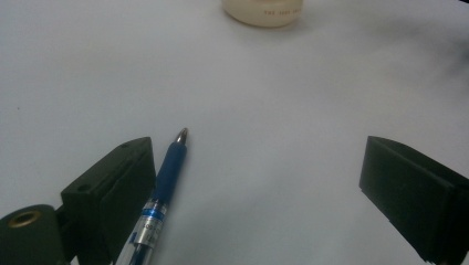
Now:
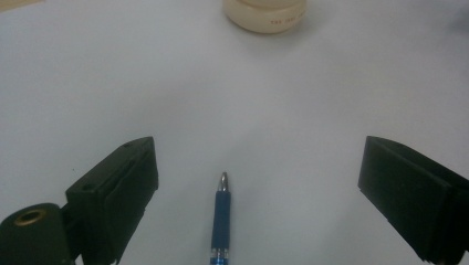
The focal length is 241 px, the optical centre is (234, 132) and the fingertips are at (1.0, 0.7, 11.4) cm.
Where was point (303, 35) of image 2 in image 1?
[300, 31]
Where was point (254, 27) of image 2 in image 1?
[249, 18]
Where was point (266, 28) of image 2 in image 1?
[260, 19]
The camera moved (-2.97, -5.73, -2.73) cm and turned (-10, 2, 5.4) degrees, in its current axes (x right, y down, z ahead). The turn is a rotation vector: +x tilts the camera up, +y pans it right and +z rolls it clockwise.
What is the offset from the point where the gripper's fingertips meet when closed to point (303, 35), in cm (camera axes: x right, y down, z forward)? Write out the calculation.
In image 1: (300, 31)
Lens distortion: small
Without the rotation = (300, 31) rotated by (10, -2, -5.4) degrees = (284, -28)
Disparity in y = -28 − 35 = -63 px
Pixels from centre = -28 − 132 = -160 px
Depth = (focal length × move down − pixels from centre × move ahead) / disparity = (241 × (-5.73) − (-160) × (-2.73)) / (-63) = (-1380.93 − 436.8) / (-63) = -1817.73 / (-63) = 28.9 cm
Right of the camera = (x − centre x) × depth / focal length = (303 − 234) × 28.9 / 241 = 8.3 cm
Down from the camera = (y − centre y) × depth / focal length = (35 − 132) × 28.9 / 241 = -11.6 cm
From the fingertips = (right, down, depth) − fingertips = (8.3, -11.6, 28.9) − (1.0, 0.7, 11.4) = (7.3, -12.3, 17.5) cm
Between the fingers? no
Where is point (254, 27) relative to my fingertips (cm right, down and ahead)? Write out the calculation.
In image 1: (249, 18)
Lens distortion: small
Without the rotation = (249, 18) rotated by (10, -2, -5.4) degrees = (228, -39)
Disparity in y = -39 − 27 = -66 px
Pixels from centre = -39 − 132 = -171 px
Depth = (focal length × move down − pixels from centre × move ahead) / disparity = (241 × (-5.73) − (-171) × (-2.73)) / (-66) = (-1380.93 − 466.83) / (-66) = -1847.76 / (-66) = 28.0 cm
Right of the camera ≈ 2.4 cm
Down from the camera ≈ -12.4 cm
From the fingertips = (right, down, depth) − fingertips = (2.4, -12.4, 28.0) − (1.0, 0.7, 11.4) = (1.4, -13.1, 16.6) cm
Between the fingers? no
